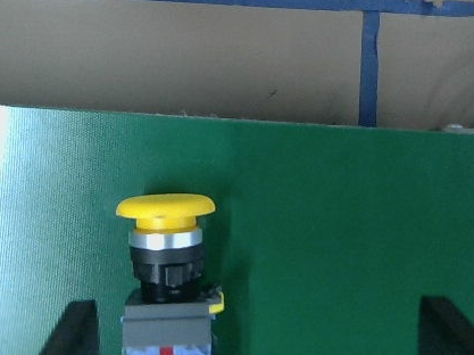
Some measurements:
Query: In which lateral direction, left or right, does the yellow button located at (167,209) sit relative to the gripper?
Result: left
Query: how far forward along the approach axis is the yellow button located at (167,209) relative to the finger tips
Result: 5.1 cm
